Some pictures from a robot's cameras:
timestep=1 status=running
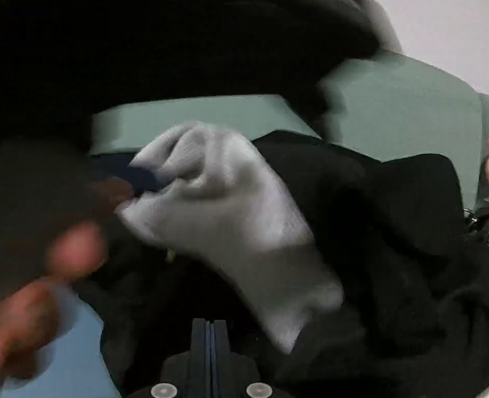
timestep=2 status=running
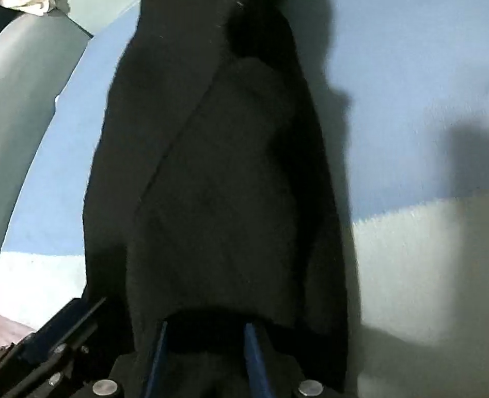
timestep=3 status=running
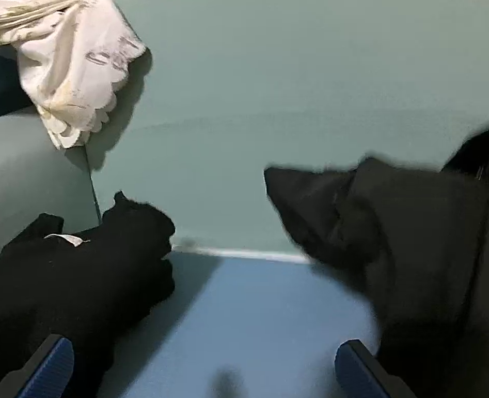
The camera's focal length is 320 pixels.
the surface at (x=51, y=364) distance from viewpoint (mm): 78
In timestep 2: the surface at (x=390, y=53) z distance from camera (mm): 177
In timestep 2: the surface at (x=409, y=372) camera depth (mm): 106
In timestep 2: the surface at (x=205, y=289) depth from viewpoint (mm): 122
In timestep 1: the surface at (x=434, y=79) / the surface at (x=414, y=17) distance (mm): 150
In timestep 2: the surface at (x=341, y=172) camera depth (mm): 163
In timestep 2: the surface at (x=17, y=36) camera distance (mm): 506
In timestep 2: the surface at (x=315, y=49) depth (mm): 211
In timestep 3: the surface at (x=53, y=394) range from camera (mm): 74
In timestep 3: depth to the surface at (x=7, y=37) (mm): 301
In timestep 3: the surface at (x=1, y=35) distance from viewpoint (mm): 300
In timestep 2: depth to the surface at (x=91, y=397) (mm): 60
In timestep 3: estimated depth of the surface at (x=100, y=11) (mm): 325
